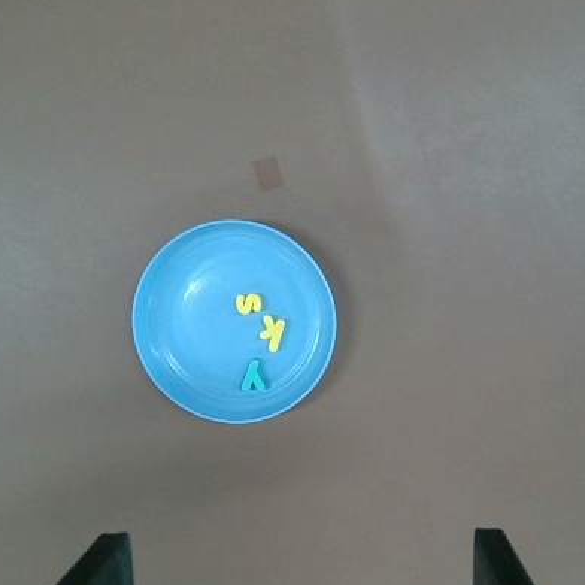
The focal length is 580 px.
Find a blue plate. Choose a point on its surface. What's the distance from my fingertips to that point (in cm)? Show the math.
Where the fingertips would meet: at (305, 541), depth ≈ 16.4 cm
Blue plate: at (199, 346), depth ≈ 58.0 cm
Forward = object depth - fingertip depth = 58.0 - 16.4 = 41.6 cm
Right of the fingertips ≈ -13.3 cm
Down from the fingertips ≈ -3.8 cm
Straight-line distance = √(forward² + right² + down²) = √(41.6² + (-13.3)² + (-3.8)²) = 43.8 cm
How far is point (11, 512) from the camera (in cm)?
61.5
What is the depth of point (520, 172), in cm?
55.8
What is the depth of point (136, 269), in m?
0.58
